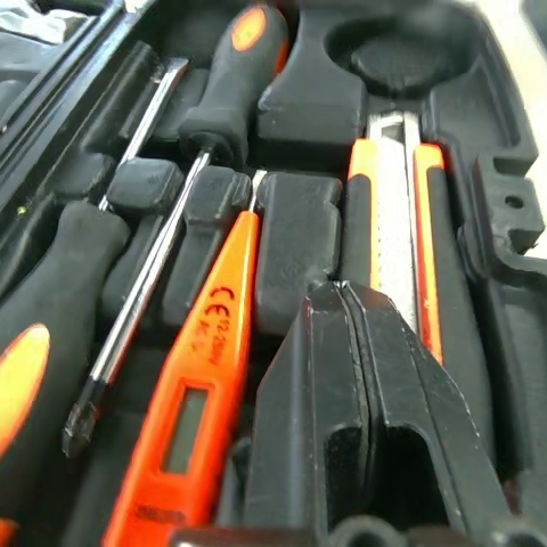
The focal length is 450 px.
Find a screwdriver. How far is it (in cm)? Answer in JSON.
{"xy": [166, 495], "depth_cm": 8.1}
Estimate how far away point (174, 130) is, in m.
0.160
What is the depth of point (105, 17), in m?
0.182
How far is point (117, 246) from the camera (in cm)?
12.3
